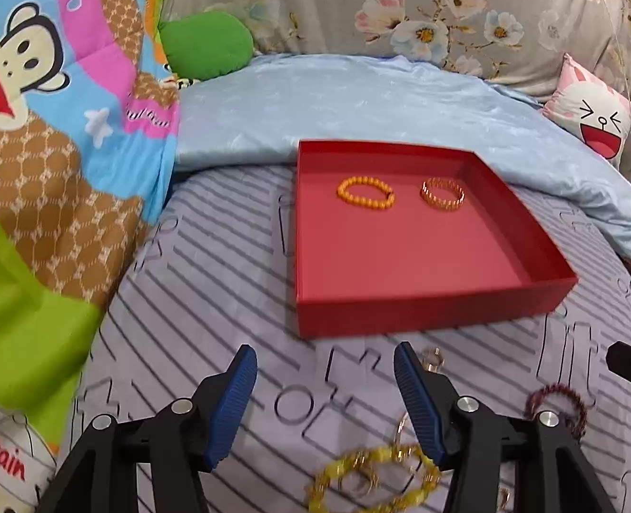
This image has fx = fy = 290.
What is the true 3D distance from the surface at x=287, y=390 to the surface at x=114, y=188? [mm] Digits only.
316

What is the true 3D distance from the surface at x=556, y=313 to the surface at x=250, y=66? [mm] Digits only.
1019

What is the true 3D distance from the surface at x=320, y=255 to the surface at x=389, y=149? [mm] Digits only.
182

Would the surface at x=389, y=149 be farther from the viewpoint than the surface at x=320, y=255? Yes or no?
yes

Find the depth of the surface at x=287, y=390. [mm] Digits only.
178

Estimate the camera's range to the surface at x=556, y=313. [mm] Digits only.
212

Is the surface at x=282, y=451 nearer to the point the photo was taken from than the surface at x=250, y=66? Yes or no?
yes

